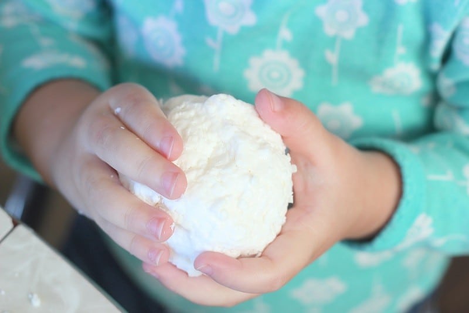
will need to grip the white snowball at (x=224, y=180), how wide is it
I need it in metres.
0.068

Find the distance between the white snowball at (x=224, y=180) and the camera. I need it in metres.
0.270

